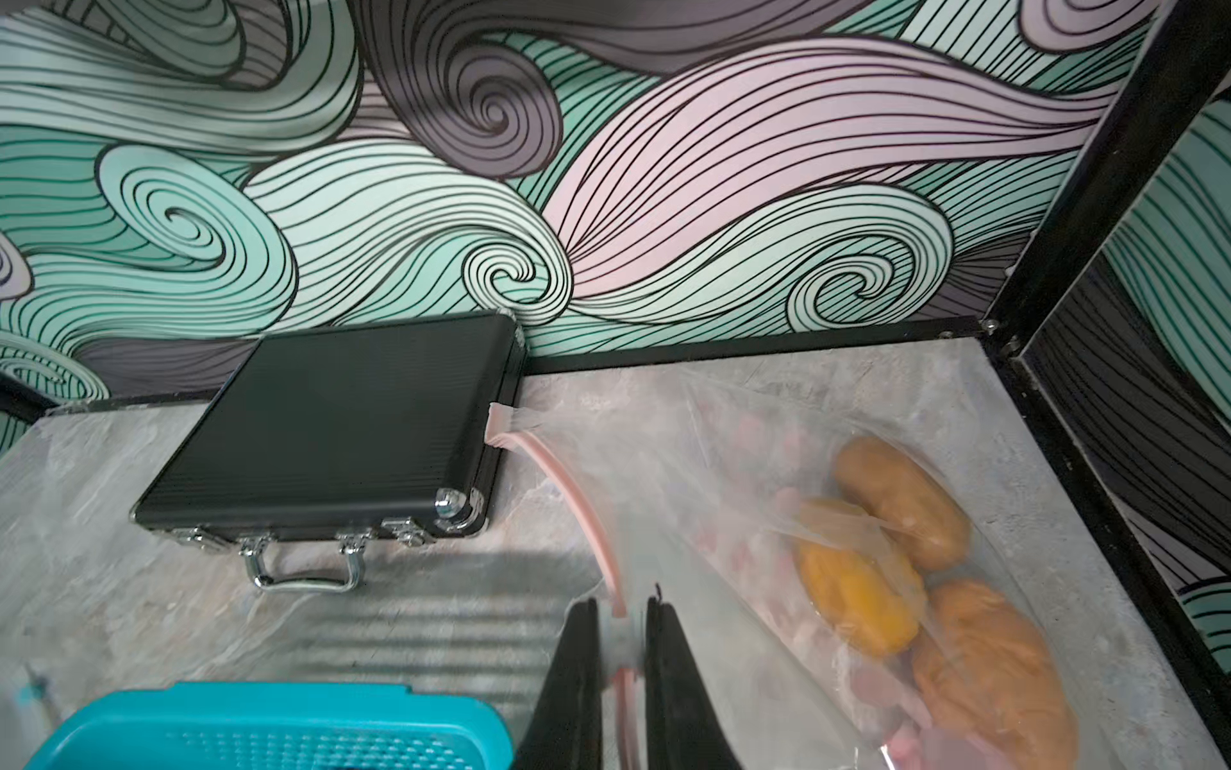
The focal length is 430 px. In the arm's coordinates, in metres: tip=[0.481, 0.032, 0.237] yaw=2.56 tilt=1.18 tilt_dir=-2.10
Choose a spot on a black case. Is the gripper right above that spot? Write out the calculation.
Black case: pixel (332, 427)
Spot straight below the gripper: (683, 729)
Gap right in the picture ~ -0.291 m
Gap up in the picture ~ 0.197 m
Picture right, in the arm's axes = (cos(yaw), sin(yaw)) = (cos(2.56), sin(2.56)) = (-0.836, 0.549)
Picture up, in the arm's axes = (-sin(yaw), cos(yaw)) = (-0.549, -0.836)
Move = gap right * picture right + gap up * picture up = -0.291 * (-0.836, 0.549) + 0.197 * (-0.549, -0.836) = (0.135, -0.324) m
Goal = tip + move = (0.481, 0.032) + (0.135, -0.324) = (0.616, -0.292) m
Length of the move = sqrt(0.135**2 + (-0.324)**2) = 0.351 m
Lined up (within 0.02 m)? 0.351 >= 0.02, so no
